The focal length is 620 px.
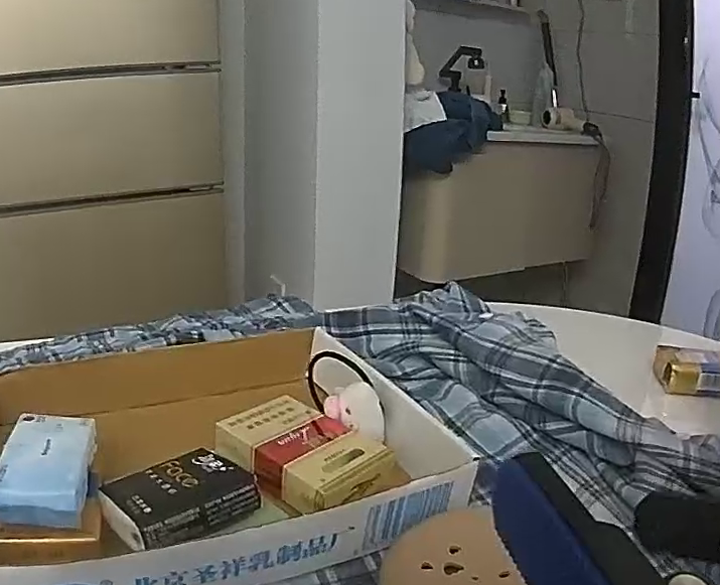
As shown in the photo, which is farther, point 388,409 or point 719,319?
point 719,319

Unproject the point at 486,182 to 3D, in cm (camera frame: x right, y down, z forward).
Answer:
(35.0, -29.1, 164.2)

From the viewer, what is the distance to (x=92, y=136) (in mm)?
1052

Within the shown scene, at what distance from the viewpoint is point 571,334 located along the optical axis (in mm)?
570

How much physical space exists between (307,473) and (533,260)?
168.5 cm

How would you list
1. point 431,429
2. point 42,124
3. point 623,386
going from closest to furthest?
point 431,429
point 623,386
point 42,124

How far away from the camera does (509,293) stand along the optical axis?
7.939 ft

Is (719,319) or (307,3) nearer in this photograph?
(307,3)

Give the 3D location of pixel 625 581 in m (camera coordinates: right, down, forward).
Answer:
(0.039, 0.040, 0.075)

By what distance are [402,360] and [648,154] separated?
183.3 cm

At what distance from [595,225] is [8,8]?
6.432 ft

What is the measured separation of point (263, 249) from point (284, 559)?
1.53 m

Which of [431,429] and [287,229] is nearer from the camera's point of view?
[431,429]

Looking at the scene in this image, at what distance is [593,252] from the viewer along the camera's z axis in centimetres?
221.0

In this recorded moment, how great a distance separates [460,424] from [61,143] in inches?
37.44

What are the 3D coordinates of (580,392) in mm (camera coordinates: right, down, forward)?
(142, 62, 374)

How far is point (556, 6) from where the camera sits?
2108 millimetres

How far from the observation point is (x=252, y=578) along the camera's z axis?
24.6 cm

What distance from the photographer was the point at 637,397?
0.46 metres

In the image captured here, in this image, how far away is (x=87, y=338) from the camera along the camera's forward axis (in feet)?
1.50

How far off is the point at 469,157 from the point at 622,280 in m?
0.91

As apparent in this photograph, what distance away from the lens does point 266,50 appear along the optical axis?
153.8 cm

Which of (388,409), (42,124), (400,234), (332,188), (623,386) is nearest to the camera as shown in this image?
(388,409)
